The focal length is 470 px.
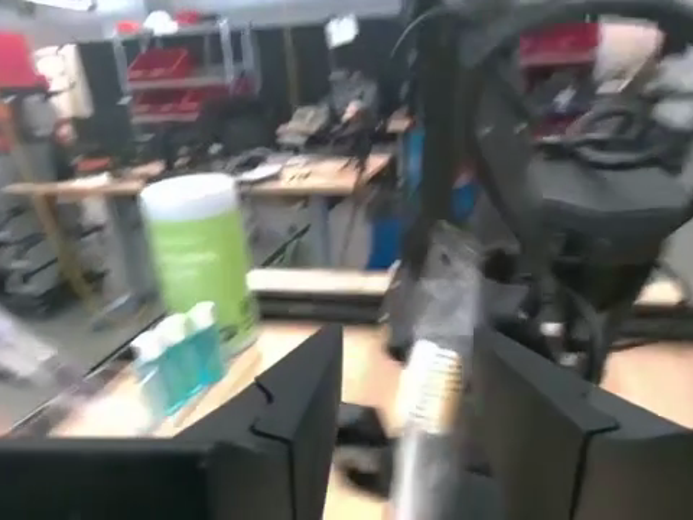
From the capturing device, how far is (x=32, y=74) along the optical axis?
95.99 inches

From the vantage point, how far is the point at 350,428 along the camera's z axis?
0.781ft

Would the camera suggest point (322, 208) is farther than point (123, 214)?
No

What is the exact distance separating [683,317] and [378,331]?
1.245ft

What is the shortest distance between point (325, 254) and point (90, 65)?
365.3cm

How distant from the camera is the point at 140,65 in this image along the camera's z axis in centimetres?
450.6

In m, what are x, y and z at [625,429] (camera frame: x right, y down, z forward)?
(0.036, 0.022, 0.059)

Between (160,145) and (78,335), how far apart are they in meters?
1.090

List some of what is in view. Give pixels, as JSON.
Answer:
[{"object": "clear wrapper", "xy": [423, 389]}]

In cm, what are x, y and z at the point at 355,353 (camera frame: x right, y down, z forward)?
(1.2, 11.5, 57.6)

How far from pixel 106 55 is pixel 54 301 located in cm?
289.0

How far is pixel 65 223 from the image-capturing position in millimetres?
2767

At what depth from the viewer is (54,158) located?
7.497 ft

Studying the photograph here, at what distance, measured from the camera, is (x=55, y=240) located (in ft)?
8.866

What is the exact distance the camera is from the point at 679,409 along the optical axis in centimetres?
43.5

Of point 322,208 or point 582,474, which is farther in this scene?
point 322,208

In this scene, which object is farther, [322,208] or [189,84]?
[189,84]

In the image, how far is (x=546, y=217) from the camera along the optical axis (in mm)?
194
